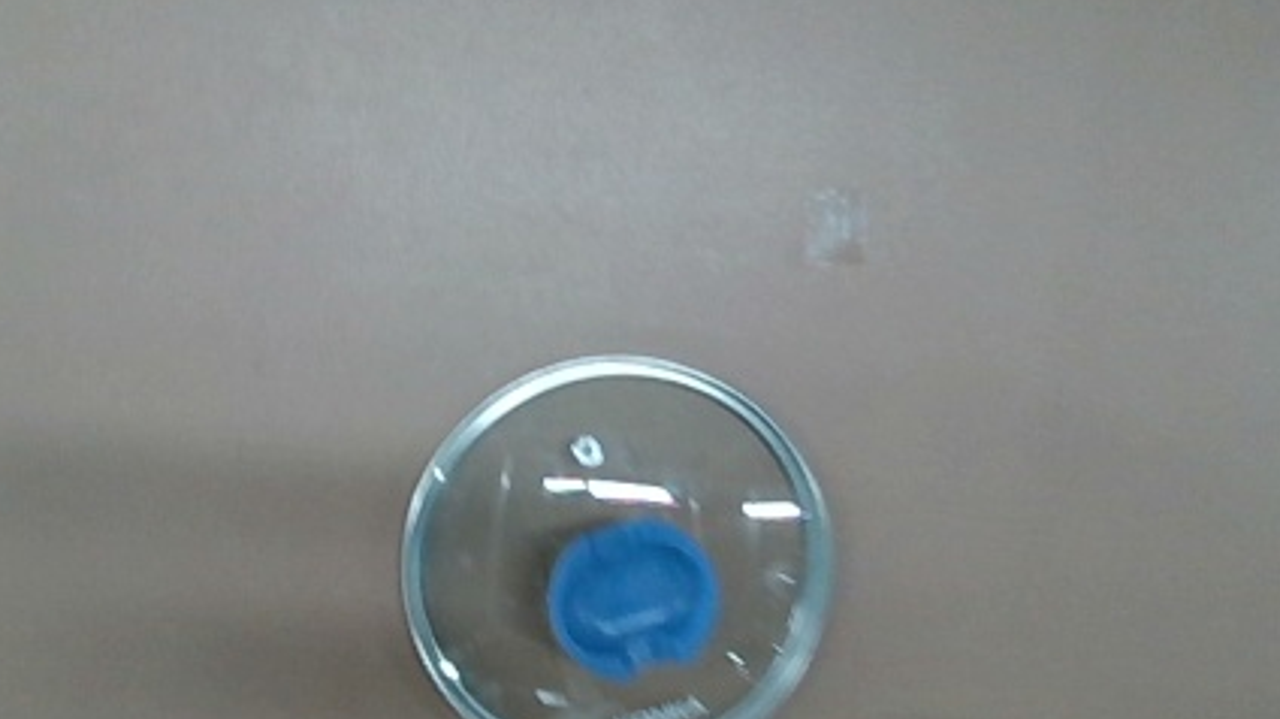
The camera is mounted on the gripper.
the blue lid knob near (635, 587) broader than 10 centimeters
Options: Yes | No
No
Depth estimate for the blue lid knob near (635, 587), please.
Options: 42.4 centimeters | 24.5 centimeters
42.4 centimeters
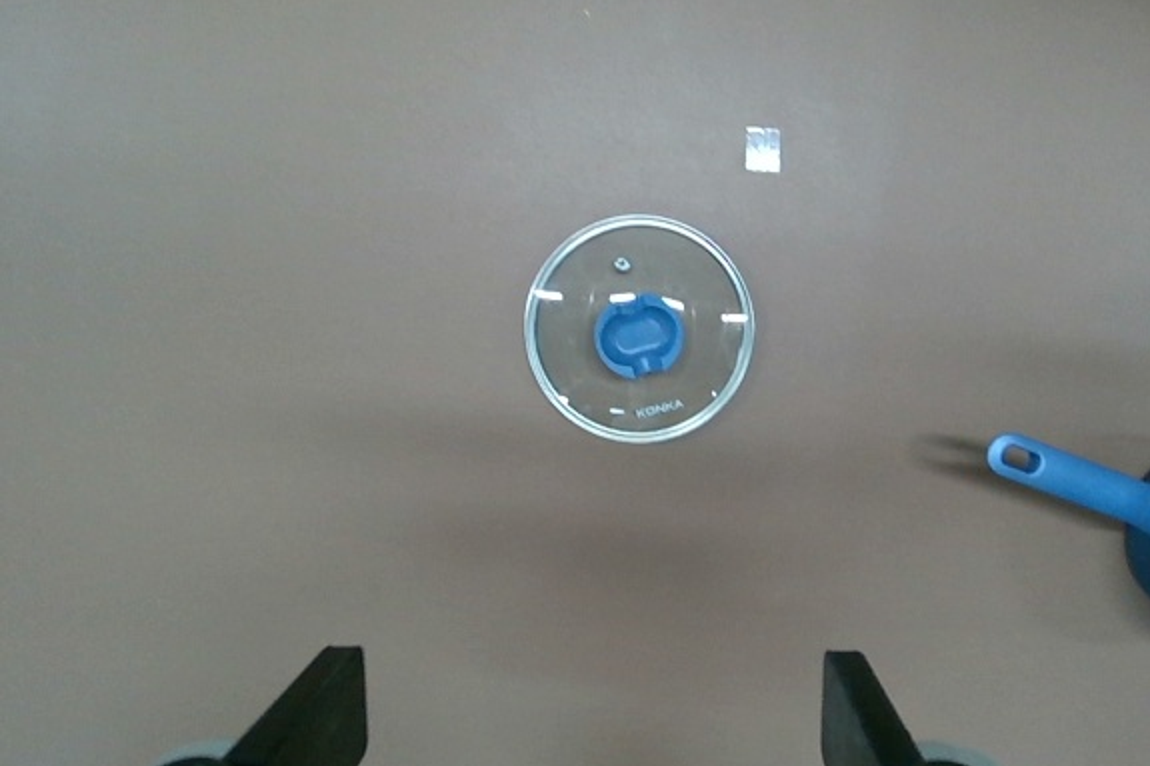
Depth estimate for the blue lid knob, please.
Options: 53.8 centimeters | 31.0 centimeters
53.8 centimeters
